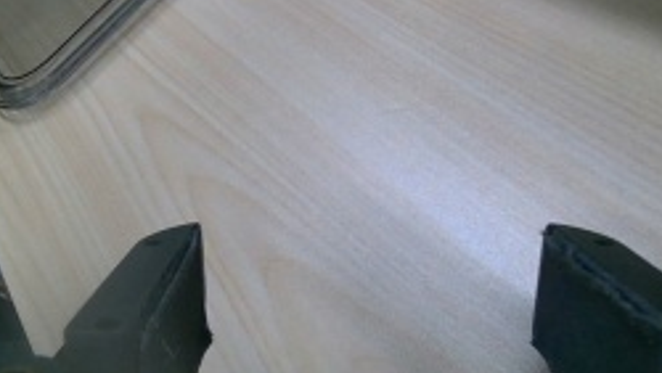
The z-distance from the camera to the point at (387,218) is 145 mm.
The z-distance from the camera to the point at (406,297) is 133 mm.
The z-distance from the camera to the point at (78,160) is 205 mm.
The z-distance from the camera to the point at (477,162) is 143 mm.
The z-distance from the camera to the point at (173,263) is 88 mm.
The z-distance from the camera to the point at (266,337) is 141 mm.
